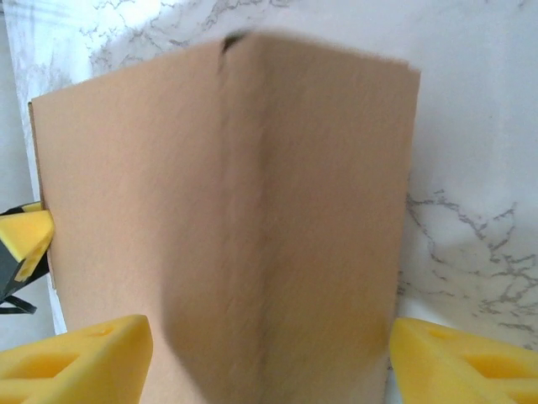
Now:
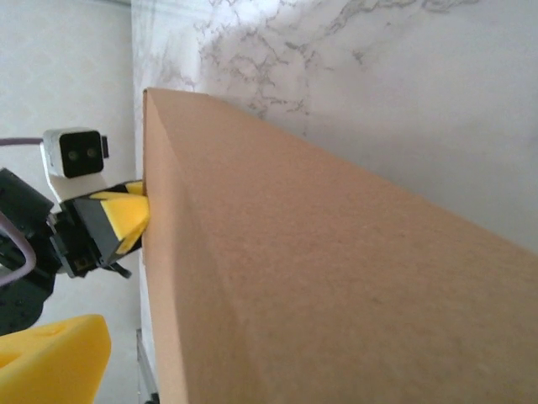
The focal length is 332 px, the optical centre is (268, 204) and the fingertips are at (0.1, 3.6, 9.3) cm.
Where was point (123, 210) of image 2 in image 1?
[21, 227]
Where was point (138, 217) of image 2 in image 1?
[40, 231]
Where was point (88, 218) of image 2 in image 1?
out of view
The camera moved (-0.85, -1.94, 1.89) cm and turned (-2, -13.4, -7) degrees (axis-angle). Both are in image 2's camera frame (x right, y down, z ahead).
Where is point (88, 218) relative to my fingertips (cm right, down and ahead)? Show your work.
Same point in image 1: out of view, so can't triangulate
Depth by eye ≈ 26.8 cm
Right of the camera ≈ -14.7 cm
Down from the camera ≈ 1.1 cm
Offset = (right, down, depth) − fingertips = (-14.7, 1.1, 26.8) − (0.1, 3.6, 9.3) = (-14.8, -2.5, 17.5) cm
If I closed now, would that point be between the fingertips? no
